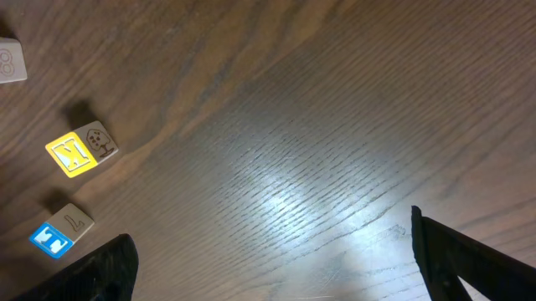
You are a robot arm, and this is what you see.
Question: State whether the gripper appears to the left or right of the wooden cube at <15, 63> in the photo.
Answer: right

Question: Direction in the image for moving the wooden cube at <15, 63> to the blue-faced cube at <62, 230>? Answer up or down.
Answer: down

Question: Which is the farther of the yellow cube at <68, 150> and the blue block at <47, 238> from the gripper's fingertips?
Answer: the blue block

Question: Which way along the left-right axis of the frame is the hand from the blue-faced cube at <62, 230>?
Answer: right

